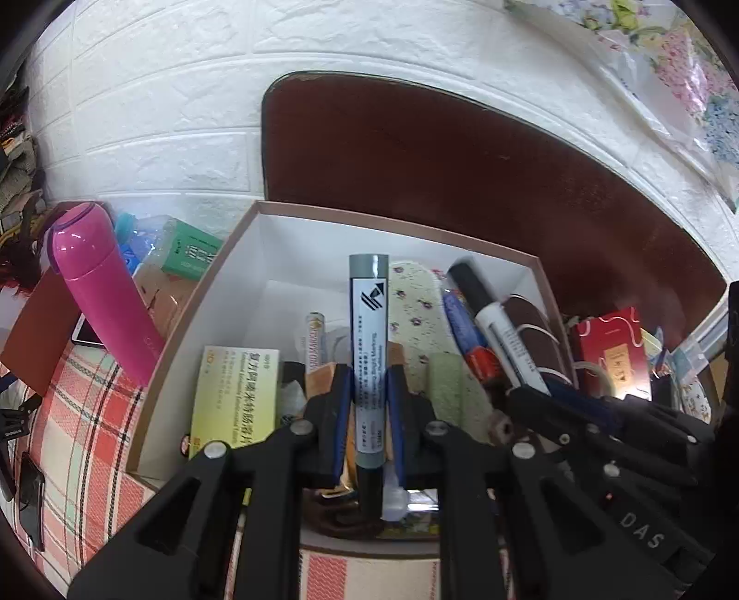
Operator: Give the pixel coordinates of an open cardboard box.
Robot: (202, 295)
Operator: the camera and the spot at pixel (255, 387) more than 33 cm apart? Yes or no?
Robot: no
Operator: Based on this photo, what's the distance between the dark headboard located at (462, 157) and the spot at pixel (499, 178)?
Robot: About 4.5 cm, straight-line.
